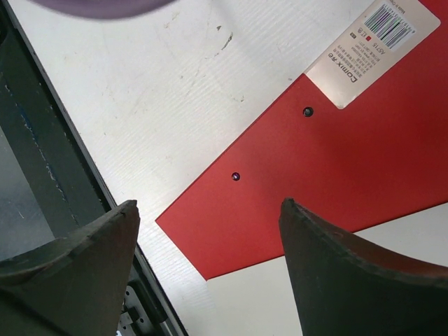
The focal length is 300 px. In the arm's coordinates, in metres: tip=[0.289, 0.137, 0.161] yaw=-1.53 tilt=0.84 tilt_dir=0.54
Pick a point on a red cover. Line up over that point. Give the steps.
Red cover: pixel (372, 161)
Going straight down, the gripper lands at: (281, 168)
Gap right in the picture ~ 0.069 m
Gap up in the picture ~ 0.010 m
Picture right, in the arm's axes = (cos(yaw), sin(yaw)) = (cos(-1.53), sin(-1.53)) = (0.041, -0.999)
Picture up, in the arm's axes = (-sin(yaw), cos(yaw)) = (0.999, 0.041)
Move = gap right * picture right + gap up * picture up = 0.069 * (0.041, -0.999) + 0.010 * (0.999, 0.041) = (0.013, -0.069) m
Target = tip + move = (0.289, 0.137) + (0.013, -0.069) = (0.302, 0.068) m
Length of the move = sqrt(0.013**2 + (-0.069)**2) = 0.070 m
Lined up before the move (within 0.02 m)? 0.070 >= 0.02, so no
